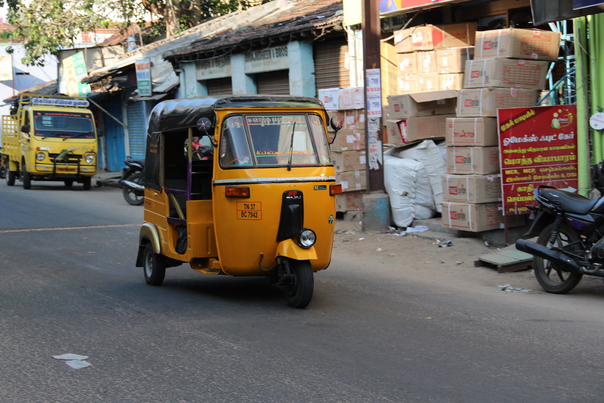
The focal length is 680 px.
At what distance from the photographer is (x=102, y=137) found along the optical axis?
30.0 metres

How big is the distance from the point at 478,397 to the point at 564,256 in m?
3.32

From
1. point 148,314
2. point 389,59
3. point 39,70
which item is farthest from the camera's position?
point 39,70

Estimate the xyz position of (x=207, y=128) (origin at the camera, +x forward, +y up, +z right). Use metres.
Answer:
(6.37, 0.68, -0.89)

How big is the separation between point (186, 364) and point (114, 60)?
27129 millimetres

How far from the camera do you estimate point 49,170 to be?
1980cm

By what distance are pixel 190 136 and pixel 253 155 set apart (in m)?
0.92

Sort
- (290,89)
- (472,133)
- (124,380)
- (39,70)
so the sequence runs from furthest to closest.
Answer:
(39,70) > (290,89) > (472,133) > (124,380)

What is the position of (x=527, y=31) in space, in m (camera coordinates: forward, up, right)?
(9.73, 2.43, 3.21)

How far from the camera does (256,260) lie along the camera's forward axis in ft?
21.6

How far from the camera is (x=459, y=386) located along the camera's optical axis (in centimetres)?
449

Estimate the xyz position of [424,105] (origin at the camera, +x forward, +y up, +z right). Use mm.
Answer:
(11680, 1638, 2098)

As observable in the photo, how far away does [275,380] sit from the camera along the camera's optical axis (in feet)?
15.0

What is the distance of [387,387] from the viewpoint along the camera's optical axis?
4449mm

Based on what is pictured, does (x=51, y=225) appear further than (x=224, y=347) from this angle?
Yes

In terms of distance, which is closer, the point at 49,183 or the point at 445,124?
the point at 445,124

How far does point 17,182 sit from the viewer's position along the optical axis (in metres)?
24.6

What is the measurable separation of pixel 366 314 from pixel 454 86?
22.0 feet

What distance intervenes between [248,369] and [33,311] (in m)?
2.78

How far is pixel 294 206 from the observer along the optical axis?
6430 millimetres

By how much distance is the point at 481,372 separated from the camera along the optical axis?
4762mm

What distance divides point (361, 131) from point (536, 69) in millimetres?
3358

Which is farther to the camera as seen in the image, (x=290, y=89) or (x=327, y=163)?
(x=290, y=89)
